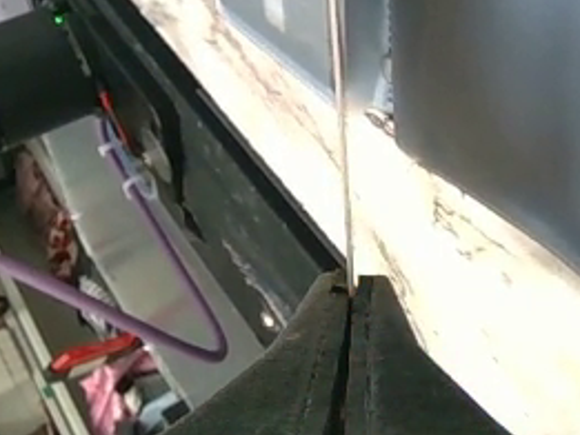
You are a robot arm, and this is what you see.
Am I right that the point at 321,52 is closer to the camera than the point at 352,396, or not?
nope
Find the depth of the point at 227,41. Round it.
30 centimeters
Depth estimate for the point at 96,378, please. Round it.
228 centimeters
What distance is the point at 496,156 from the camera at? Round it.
16 centimeters
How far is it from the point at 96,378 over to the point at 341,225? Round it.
210 centimeters
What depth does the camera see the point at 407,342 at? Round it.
11 centimeters
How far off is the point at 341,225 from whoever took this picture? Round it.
29 centimeters
